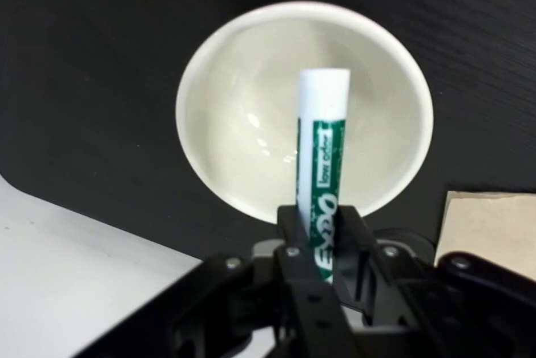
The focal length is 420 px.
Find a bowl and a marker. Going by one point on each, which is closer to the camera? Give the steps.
Bowl: pixel (225, 140), depth ≈ 24.1 cm
Marker: pixel (321, 163), depth ≈ 15.1 cm
Compare the depths: 15.1 < 24.1
Answer: marker
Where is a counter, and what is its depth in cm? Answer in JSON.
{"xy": [99, 123], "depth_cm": 30.6}
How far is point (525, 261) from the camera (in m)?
0.305
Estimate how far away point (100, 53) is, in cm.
27.2
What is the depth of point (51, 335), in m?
0.408
